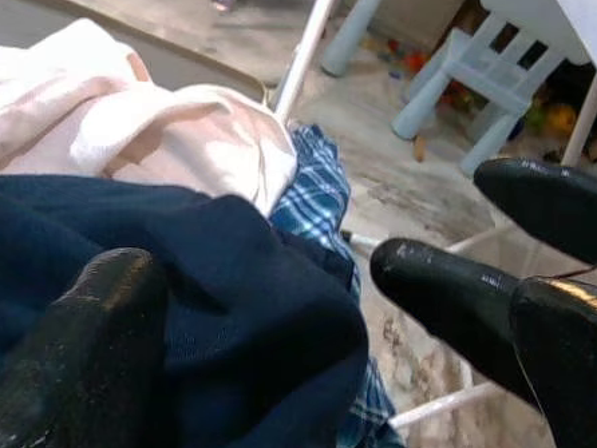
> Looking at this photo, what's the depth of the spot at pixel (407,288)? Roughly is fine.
I'd estimate 13cm.
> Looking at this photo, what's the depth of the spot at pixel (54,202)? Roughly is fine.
I'd estimate 12cm.
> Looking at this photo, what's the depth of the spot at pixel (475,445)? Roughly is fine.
I'd estimate 100cm.
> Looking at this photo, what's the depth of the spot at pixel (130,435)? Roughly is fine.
I'd estimate 8cm.
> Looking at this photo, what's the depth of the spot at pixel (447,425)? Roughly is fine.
I'd estimate 100cm.
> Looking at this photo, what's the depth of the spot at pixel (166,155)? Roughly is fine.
I'd estimate 22cm.
